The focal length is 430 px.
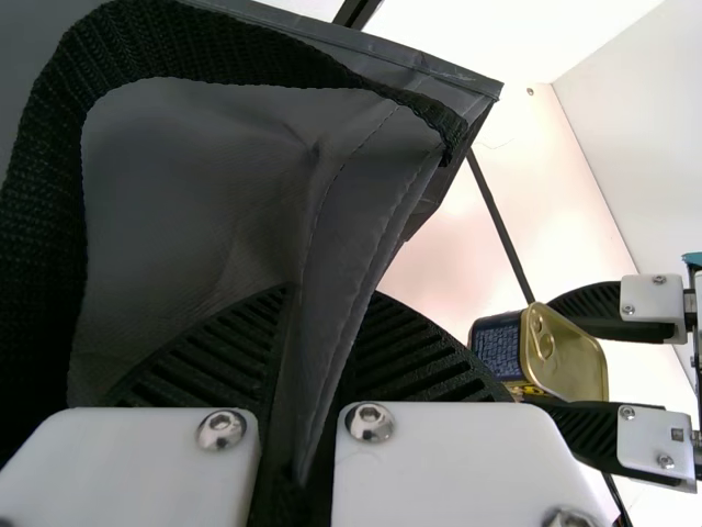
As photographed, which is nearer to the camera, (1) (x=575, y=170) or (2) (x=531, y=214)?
(2) (x=531, y=214)

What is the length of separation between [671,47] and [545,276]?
383 mm

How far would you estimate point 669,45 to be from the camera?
603 millimetres

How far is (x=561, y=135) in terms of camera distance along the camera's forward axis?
2.279ft

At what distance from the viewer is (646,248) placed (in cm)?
67.4

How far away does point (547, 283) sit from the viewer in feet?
1.813

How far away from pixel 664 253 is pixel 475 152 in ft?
1.182

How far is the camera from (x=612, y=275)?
645mm

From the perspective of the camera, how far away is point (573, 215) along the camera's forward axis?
0.636 meters

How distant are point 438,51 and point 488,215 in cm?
21.1

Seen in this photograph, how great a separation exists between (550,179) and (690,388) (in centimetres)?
40.2

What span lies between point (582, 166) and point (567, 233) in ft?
0.521

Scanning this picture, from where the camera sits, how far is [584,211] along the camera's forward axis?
65.8 cm

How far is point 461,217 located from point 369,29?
22.8 centimetres

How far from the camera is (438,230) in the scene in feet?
1.560

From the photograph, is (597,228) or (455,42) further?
(597,228)

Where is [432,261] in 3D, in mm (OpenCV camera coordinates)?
(87, 5, 457)

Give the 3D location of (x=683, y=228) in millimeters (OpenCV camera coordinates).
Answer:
(494, -41, 628)

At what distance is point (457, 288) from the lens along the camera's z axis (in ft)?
1.524

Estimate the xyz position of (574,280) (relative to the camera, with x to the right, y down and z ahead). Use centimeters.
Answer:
(30.8, 3.3, 58.7)
